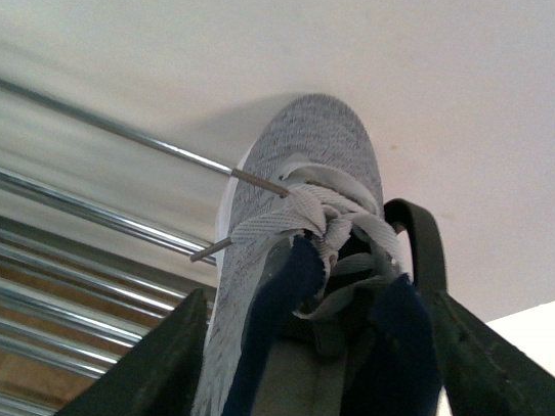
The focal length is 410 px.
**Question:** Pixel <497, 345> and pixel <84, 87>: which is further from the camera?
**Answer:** pixel <84, 87>

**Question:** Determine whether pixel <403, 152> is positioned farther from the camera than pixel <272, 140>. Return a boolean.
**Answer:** True

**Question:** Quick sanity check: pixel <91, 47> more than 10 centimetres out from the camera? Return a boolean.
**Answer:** True

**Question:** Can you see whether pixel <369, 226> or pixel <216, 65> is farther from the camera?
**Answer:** pixel <216, 65>

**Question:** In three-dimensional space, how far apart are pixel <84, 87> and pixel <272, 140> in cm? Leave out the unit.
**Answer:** 16

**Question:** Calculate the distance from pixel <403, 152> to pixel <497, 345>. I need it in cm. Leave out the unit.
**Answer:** 22

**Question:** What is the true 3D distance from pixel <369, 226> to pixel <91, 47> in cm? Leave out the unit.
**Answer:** 22

